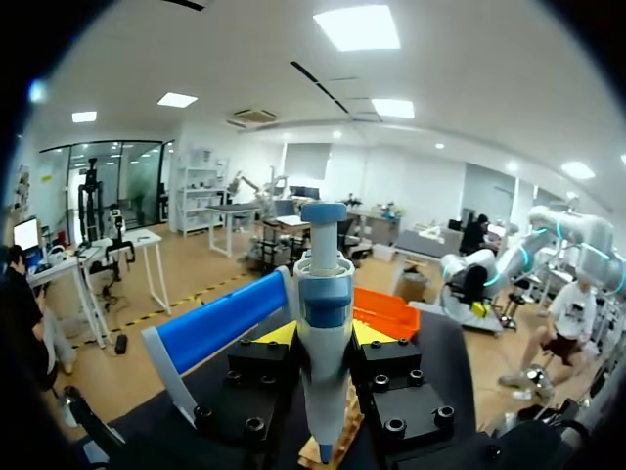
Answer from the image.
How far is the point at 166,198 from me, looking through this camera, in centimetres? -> 443.8 cm.
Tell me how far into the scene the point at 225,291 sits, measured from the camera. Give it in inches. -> 83.2 in.
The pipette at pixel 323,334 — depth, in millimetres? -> 80 mm.
